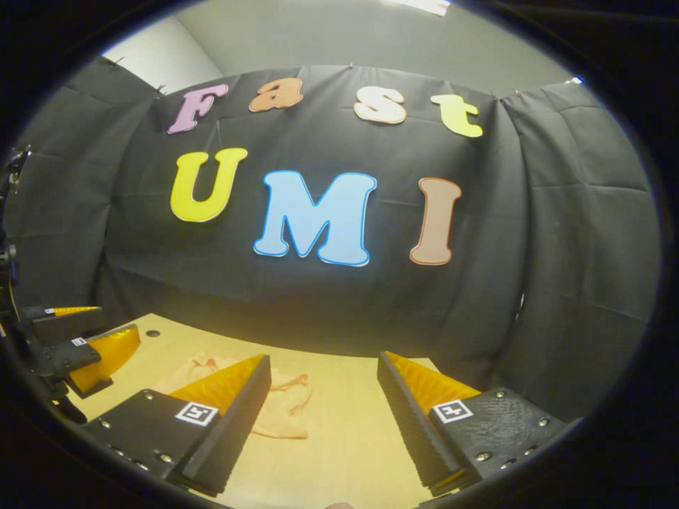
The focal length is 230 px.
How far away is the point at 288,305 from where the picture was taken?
67.6 centimetres

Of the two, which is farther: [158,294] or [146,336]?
[158,294]

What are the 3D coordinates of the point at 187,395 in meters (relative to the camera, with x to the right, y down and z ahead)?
(-0.070, 0.075, 0.067)

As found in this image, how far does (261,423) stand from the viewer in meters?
0.321

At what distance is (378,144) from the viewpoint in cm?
63.9

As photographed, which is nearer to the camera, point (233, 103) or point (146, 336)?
point (146, 336)

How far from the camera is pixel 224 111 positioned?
2.089 feet

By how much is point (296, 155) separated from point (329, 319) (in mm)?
605

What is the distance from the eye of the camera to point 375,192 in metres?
0.646

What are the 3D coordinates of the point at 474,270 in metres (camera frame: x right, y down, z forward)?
(0.454, 0.057, 0.659)

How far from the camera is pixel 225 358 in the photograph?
55.2cm

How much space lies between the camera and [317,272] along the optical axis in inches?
26.26

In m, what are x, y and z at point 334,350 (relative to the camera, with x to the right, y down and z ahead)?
(-0.014, 0.368, 0.697)

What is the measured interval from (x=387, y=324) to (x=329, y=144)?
0.687m

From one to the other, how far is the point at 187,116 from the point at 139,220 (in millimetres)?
554

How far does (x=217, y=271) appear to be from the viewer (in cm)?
66.3

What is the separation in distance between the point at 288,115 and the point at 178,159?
0.460 metres

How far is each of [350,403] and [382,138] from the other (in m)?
0.876

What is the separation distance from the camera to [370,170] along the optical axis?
2.114 feet

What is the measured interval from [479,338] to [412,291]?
1.095ft
